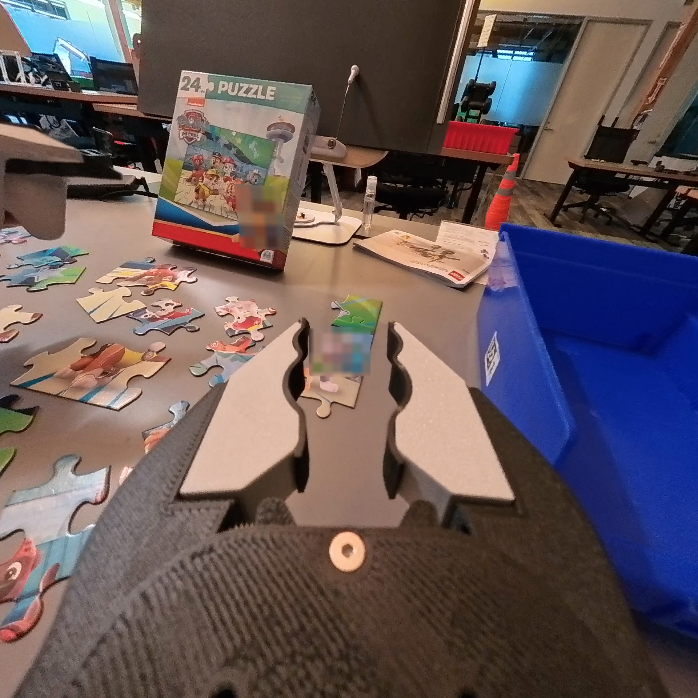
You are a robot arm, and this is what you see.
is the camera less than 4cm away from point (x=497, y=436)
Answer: No
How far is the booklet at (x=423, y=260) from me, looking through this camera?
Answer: 45.4cm
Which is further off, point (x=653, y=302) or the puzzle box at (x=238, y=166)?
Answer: The puzzle box at (x=238, y=166)
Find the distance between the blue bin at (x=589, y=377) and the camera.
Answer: 28.3cm
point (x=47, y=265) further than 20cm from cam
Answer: Yes
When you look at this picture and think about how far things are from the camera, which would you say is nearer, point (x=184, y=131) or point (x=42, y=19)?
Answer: Point (x=184, y=131)
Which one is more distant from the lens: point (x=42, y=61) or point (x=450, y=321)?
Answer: Point (x=42, y=61)
